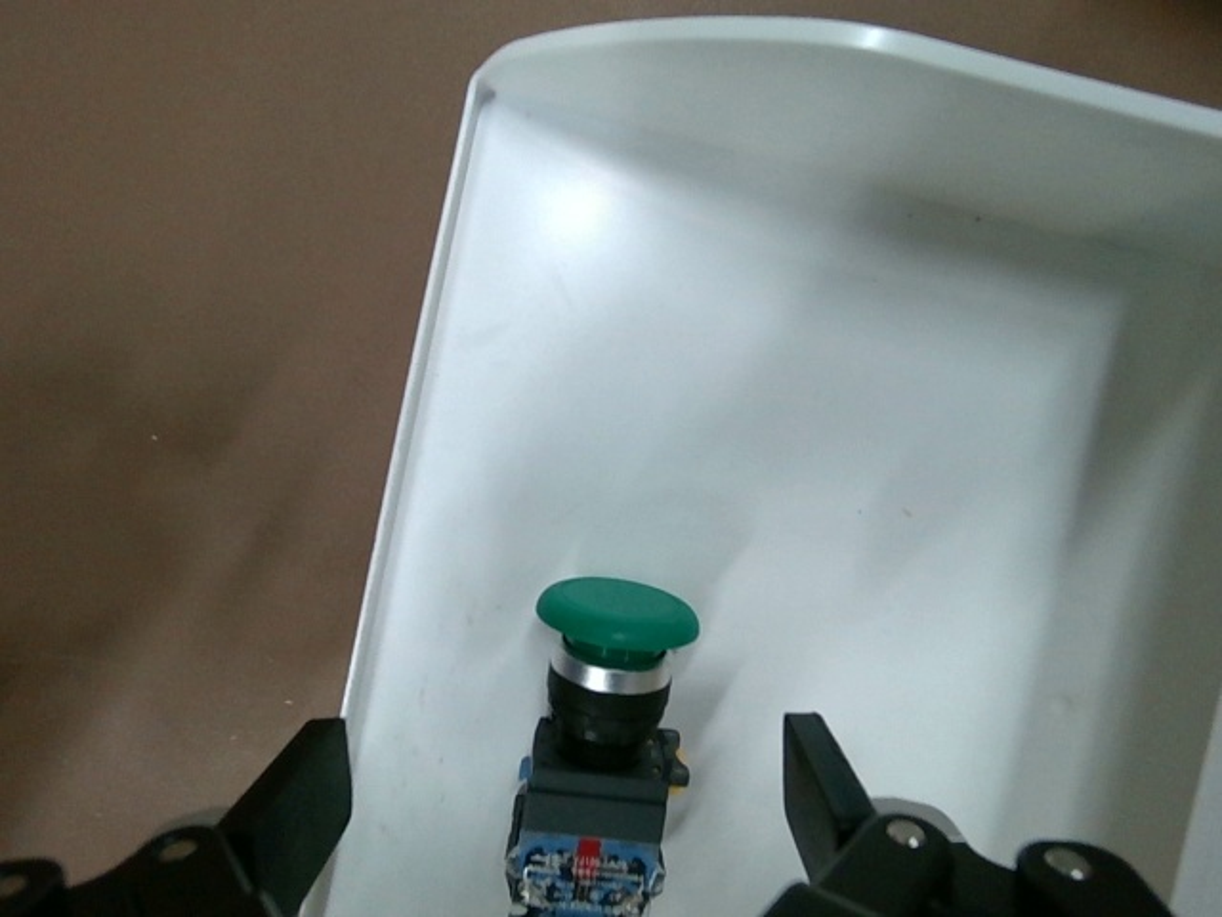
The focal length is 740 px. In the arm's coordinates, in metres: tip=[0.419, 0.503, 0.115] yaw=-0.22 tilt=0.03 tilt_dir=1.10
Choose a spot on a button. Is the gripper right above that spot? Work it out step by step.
Button: pixel (608, 738)
Where the gripper would land: (566, 730)
Error right in the image: about 0.009 m
Error up in the image: about -0.001 m
Image right, in the arm's axes = (cos(yaw), sin(yaw)) = (cos(-0.22), sin(-0.22)) = (0.976, -0.218)
Image up, in the arm's axes = (-sin(yaw), cos(yaw)) = (0.218, 0.976)
Move = error right * image right + error up * image up = 0.009 * (0.976, -0.218) + (-0.001) * (0.218, 0.976) = (0.009, -0.003) m
Goal = tip + move = (0.419, 0.503) + (0.009, -0.003) = (0.428, 0.500) m
Length of the move = sqrt(0.009^2 + (-0.003)^2) = 0.009 m
Lined up (within 0.02 m)? 0.009 < 0.02, so yes
